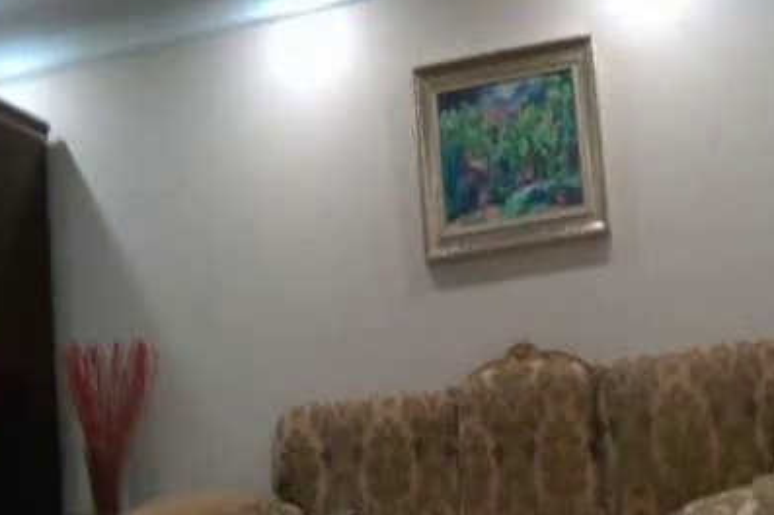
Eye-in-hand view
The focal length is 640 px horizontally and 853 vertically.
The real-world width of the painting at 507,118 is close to 2.6 feet.
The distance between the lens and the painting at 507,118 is 9.2 feet.
